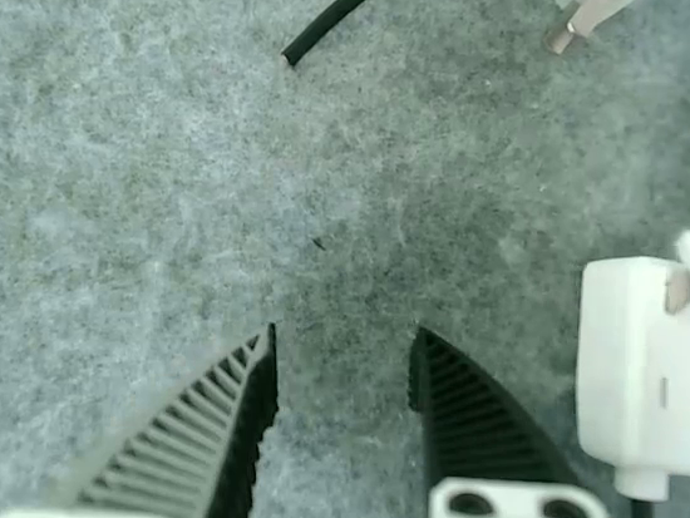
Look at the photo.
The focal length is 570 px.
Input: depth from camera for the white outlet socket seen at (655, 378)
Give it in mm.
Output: 122
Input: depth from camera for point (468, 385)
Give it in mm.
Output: 101
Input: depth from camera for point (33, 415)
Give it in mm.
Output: 128
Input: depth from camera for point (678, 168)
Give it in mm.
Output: 144
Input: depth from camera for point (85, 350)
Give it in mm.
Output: 129
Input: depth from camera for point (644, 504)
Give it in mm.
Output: 132
